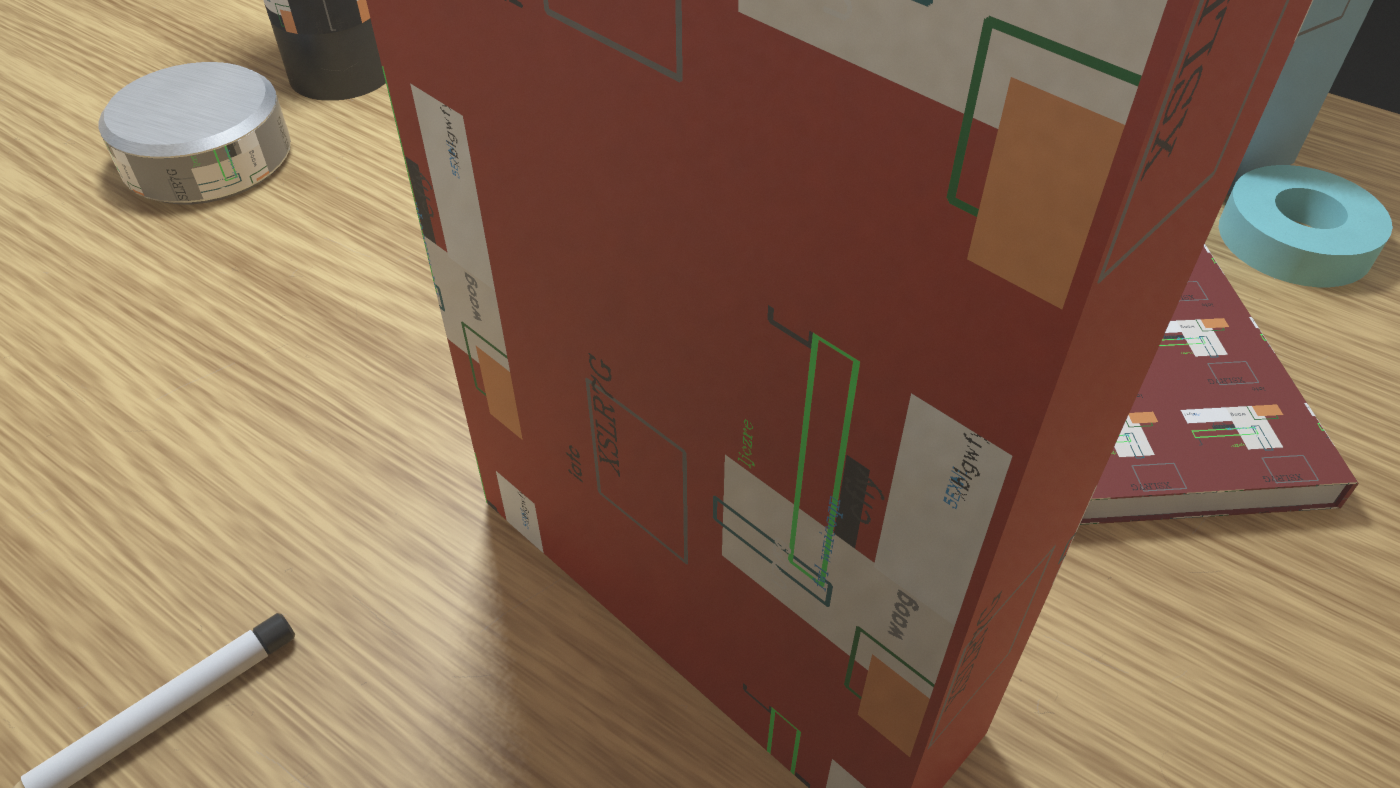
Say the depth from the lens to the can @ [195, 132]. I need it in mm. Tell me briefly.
Looks like 510 millimetres.

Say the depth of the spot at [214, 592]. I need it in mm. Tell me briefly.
Looks like 373 millimetres.

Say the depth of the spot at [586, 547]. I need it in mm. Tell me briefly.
Looks like 349 millimetres.

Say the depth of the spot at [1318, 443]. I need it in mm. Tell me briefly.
Looks like 401 millimetres.

